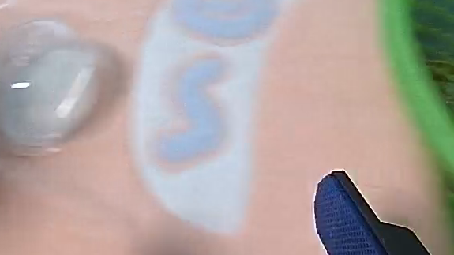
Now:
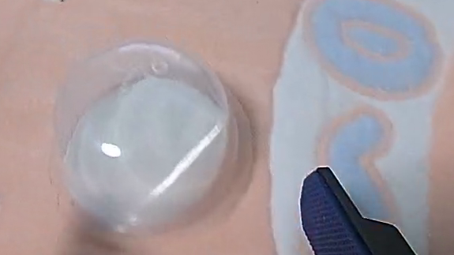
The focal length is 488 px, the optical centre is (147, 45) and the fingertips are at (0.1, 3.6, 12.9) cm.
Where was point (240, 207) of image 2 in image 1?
[108, 126]
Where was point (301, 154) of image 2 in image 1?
[155, 89]
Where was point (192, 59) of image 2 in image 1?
[85, 36]
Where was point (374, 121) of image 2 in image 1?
[216, 61]
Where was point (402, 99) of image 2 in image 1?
[241, 44]
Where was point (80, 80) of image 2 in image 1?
[7, 63]
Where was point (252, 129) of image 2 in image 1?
[120, 76]
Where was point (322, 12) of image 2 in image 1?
out of view
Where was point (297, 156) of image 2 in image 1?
[152, 91]
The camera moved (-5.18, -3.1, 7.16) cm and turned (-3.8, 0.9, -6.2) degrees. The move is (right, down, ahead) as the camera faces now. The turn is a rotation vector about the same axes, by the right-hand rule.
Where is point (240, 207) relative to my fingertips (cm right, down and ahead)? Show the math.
Same point in image 1: (108, 126)
Lens distortion: noticeable, but triangulation still works here
Corrected for the turn = (108, 126) rotated by (3.8, -0.9, 6.2) degrees = (94, 88)
Parallax in x = 94 - 240 = -146 px
Pixels from centre = 94 - 147 = -53 px
Depth = (focal length × move right - pixels from centre × move ahead) / parallax = (488 × (-5.18) - (-53) × 7.16) / (-146) = (-2527.84 - (-379.48)) / (-146) = -2148.36 / (-146) = 14.7 cm
Right of the camera ≈ 3.0 cm
Down from the camera ≈ 5.1 cm
From the fingertips = (right, down, depth) - fingertips = (3.0, 5.1, 14.7) - (0.1, 3.6, 12.9) = (2.9, 1.5, 1.8) cm
Is that point where the fingertips would close? no
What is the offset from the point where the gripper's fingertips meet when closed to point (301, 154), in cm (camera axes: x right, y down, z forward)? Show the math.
Same point in image 1: (155, 89)
Lens distortion: noticeable, but triangulation still works here
Corrected for the turn = (155, 89) rotated by (3.8, -0.9, 6.2) degrees = (144, 57)
Parallax in x = 144 - 301 = -157 px
Pixels from centre = 144 - 147 = -3 px
Depth = (focal length × move right - pixels from centre × move ahead) / parallax = (488 × (-5.18) - (-3) × 7.16) / (-157) = (-2527.84 - (-21.48)) / (-157) = -2506.36 / (-157) = 16.0 cm
Right of the camera ≈ 5.3 cm
Down from the camera ≈ 3.8 cm
From the fingertips = (right, down, depth) - fingertips = (5.3, 3.8, 16.0) - (0.1, 3.6, 12.9) = (5.2, 0.2, 3.1) cm
Is that point where the fingertips would close? no
